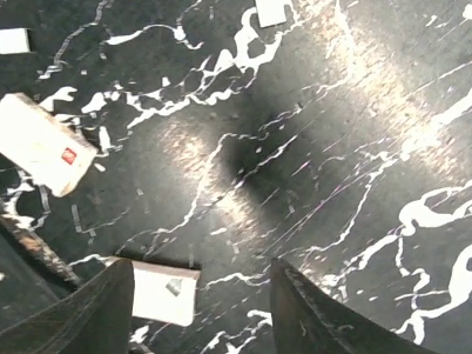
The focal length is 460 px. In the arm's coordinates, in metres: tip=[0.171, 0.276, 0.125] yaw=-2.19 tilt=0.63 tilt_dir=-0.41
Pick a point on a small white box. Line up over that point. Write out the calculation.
Small white box: at (12, 40)
Where the gripper would land: (233, 193)
Gap right in the image ≈ -0.122 m
Gap up in the image ≈ 0.083 m
Image right, in the arm's axes = (cos(yaw), sin(yaw)) = (cos(-2.19), sin(-2.19)) = (-0.580, -0.814)
Image up, in the arm's axes = (-sin(yaw), cos(yaw)) = (0.814, -0.580)
Move = gap right × image right + gap up × image up = -0.122 × (-0.580, -0.814) + 0.083 × (0.814, -0.580) = (0.138, 0.051) m
New position = tip + move = (0.171, 0.276) + (0.138, 0.051) = (0.309, 0.327) m
Distance to move = √(0.138² + 0.051²) = 0.147 m
Lined up before moving (within 0.02 m)? 0.147 ≥ 0.02, so no
